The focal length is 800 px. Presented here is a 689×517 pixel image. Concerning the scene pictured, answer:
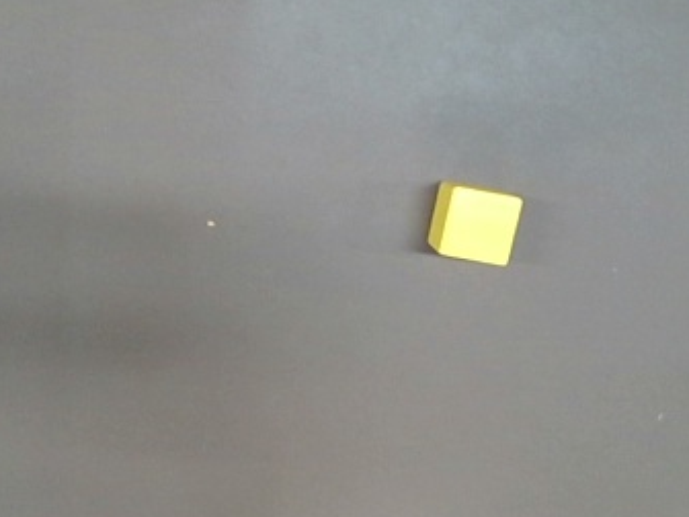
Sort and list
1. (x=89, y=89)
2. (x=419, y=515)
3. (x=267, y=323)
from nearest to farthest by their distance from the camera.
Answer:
(x=89, y=89) → (x=267, y=323) → (x=419, y=515)

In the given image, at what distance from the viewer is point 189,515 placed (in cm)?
64.6

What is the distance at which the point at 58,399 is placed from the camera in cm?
61.9

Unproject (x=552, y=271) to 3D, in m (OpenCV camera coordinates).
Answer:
(0.158, 0.010, 0.623)

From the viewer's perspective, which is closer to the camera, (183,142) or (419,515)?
(183,142)

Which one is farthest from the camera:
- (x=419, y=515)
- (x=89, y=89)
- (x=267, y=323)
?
(x=419, y=515)

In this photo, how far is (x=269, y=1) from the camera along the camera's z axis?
1.871 ft

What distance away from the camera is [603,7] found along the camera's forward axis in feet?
1.922

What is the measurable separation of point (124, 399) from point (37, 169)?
0.631ft

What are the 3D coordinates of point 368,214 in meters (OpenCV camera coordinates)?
(0.017, -0.033, 0.606)

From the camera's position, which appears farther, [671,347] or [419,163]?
[671,347]

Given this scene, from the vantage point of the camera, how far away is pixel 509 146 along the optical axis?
1.975ft

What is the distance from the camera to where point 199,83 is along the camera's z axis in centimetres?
57.8

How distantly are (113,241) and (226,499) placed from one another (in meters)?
0.232

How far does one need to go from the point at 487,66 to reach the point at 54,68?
0.316 m

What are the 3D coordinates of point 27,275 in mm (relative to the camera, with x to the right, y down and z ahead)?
(-246, 13, 598)

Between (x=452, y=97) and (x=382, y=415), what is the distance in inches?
9.93

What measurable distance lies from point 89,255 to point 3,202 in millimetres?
76

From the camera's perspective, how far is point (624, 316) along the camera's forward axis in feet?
2.080

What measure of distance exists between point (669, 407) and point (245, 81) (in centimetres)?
42.0

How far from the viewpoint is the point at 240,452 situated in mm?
638

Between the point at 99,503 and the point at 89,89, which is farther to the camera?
the point at 99,503

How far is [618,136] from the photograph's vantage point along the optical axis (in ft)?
1.986
